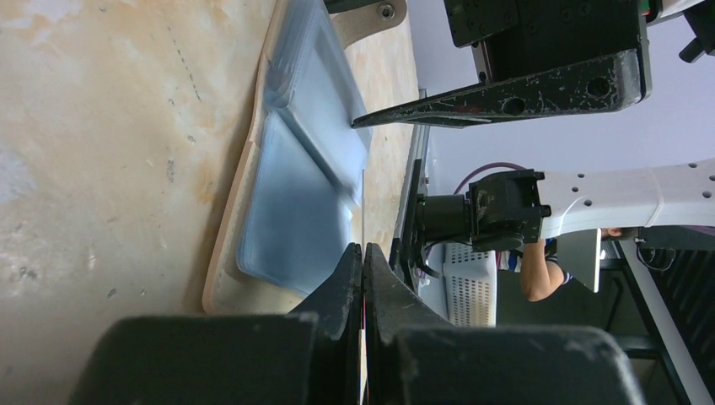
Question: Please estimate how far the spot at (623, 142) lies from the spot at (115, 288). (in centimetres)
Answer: A string stretched from the spot at (623, 142) to the spot at (115, 288) would measure 81.1cm.

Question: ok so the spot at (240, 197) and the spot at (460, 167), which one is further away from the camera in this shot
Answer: Of the spot at (240, 197) and the spot at (460, 167), the one farther from the camera is the spot at (460, 167).

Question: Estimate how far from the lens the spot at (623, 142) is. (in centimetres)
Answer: The camera is separated from the spot at (623, 142) by 67.2cm.

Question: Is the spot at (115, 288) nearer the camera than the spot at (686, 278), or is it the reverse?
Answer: The nearer to the camera, of the spot at (115, 288) and the spot at (686, 278), is the spot at (115, 288).

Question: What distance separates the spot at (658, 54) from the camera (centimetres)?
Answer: Seen from the camera, the spot at (658, 54) lies at a depth of 56.9cm.

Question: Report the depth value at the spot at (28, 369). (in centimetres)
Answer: Looking through the camera, the spot at (28, 369) is about 6.6cm away.

